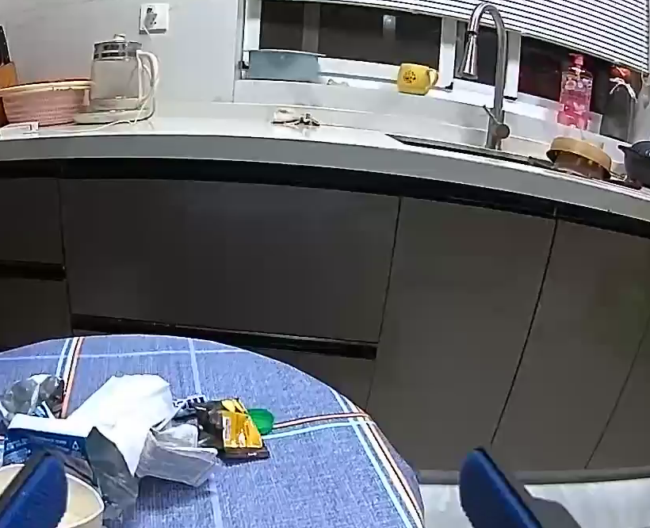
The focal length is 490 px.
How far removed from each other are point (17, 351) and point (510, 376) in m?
0.970

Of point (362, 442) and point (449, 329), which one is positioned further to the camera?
point (449, 329)

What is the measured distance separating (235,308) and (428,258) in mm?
395

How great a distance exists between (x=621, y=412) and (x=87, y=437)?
1.267 m

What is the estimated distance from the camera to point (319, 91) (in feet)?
4.583

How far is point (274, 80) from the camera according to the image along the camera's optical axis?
1385 millimetres

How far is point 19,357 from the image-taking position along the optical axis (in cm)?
51.0

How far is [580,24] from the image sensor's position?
1342 mm

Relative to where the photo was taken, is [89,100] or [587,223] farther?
[89,100]

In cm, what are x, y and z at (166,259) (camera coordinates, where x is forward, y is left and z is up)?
(93.2, 31.2, 1.2)

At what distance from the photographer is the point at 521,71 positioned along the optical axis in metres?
1.474

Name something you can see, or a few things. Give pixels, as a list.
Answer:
- blue carton (47, 441)

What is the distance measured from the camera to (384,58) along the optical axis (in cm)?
146.3

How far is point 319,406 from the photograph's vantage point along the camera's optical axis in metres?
0.500

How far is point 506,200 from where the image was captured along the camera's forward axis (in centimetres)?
90.3

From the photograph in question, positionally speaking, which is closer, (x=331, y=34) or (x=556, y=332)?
(x=556, y=332)

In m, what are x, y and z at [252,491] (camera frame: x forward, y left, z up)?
(0.376, 0.058, -0.192)

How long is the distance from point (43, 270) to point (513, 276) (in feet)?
3.271
